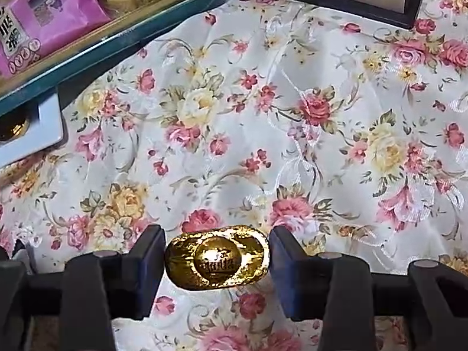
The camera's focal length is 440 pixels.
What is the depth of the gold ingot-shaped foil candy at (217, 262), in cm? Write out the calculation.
Actual size ~ 1.9 cm
Edges: (214, 229), (220, 288)
Size in pixels = sqrt((220 - 214)**2 + (288 - 229)**2) = 59 px
Distance = focal length * actual size / size in pixels = 440 * 1.9 / 59 = 14.2 cm
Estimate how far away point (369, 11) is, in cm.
30.8
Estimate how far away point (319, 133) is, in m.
0.284
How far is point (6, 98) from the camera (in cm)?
32.3
